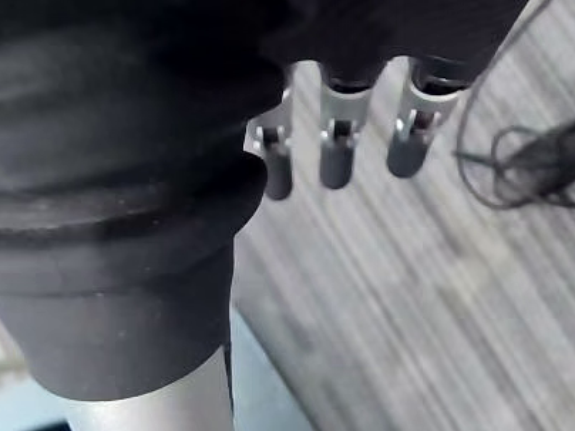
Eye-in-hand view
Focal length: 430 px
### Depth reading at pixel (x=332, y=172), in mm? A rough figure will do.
188

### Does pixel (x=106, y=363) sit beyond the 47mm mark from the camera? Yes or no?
yes

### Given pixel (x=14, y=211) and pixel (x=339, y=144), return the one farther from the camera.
pixel (x=339, y=144)

